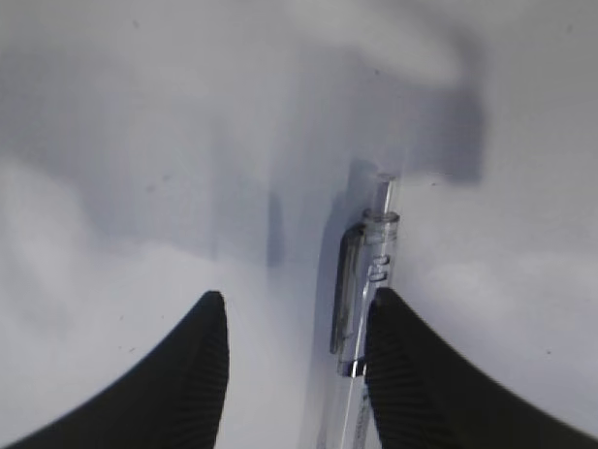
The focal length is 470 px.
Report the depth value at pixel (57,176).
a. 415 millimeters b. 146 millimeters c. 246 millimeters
b. 146 millimeters
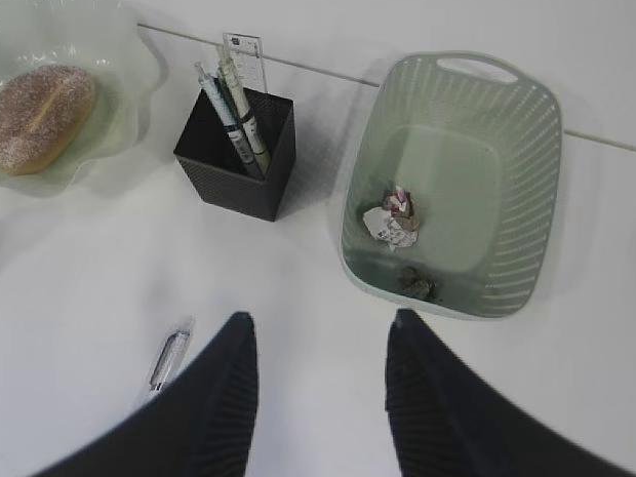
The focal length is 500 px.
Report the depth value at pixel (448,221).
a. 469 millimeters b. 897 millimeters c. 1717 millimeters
a. 469 millimeters
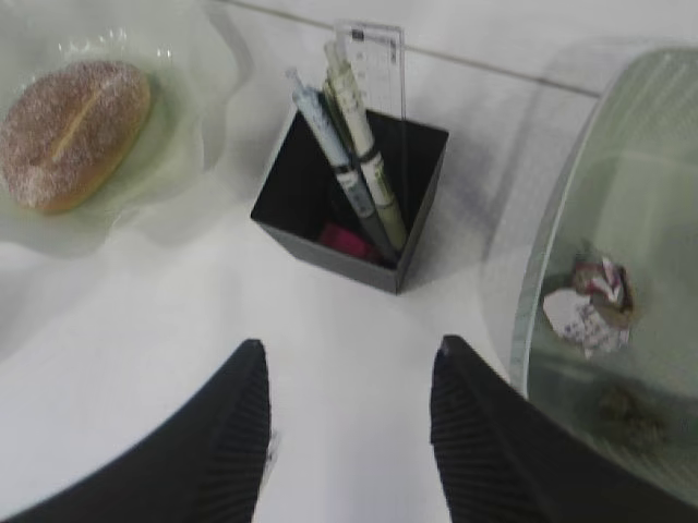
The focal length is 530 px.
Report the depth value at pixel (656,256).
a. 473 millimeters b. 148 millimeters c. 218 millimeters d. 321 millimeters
d. 321 millimeters
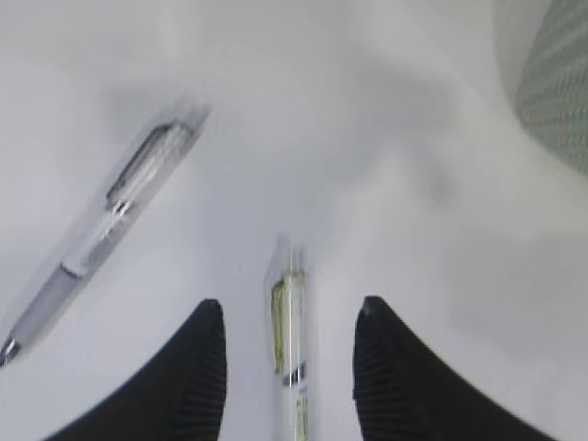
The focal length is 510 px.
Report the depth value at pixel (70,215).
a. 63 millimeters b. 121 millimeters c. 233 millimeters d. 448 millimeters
c. 233 millimeters
